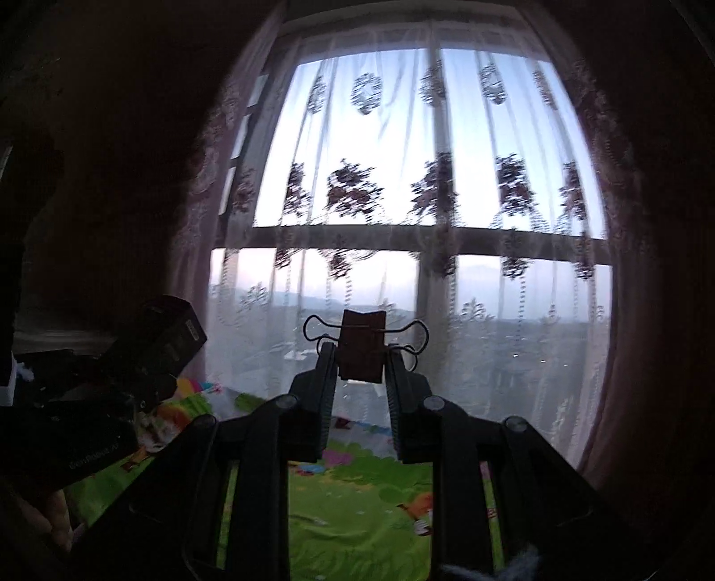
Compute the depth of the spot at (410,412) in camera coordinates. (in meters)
Estimated at 0.078 m.
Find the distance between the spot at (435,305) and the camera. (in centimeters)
About 68.2 cm.
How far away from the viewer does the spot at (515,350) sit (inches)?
24.1 in or so.
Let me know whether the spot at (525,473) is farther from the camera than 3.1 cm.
yes
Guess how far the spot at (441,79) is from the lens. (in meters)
Estimated at 0.739 m.
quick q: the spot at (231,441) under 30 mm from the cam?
no
